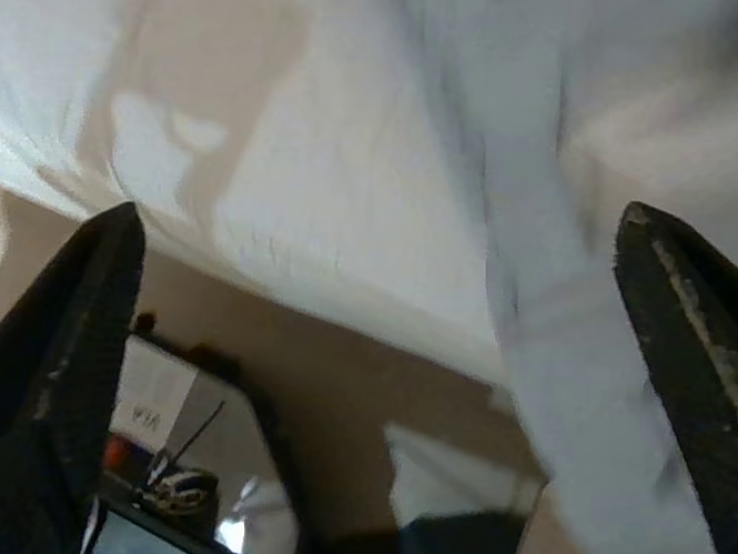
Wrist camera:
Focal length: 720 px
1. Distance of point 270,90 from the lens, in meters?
0.458
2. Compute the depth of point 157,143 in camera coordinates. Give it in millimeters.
478
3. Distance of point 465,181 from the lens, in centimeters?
42.7
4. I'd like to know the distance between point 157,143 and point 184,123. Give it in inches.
1.0
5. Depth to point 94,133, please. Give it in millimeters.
486
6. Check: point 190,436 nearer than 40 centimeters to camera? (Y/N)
N
